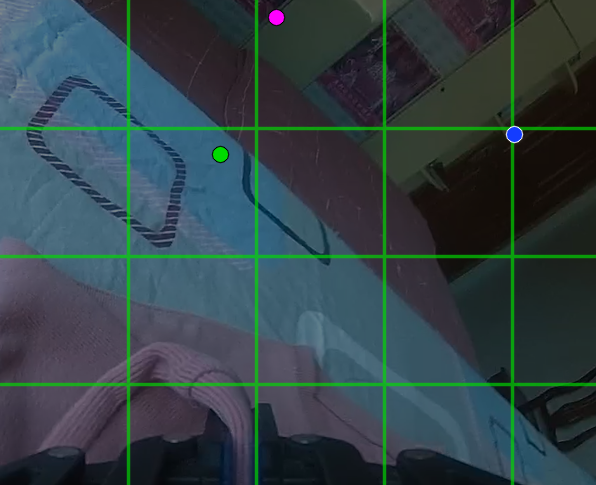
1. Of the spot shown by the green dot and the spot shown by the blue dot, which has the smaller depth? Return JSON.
{"estimate": "spot shown by the green dot"}
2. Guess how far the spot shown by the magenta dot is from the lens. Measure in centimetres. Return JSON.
{"estimate_cm": 218}
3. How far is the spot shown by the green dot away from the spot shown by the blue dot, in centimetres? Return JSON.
{"estimate_cm": 307}
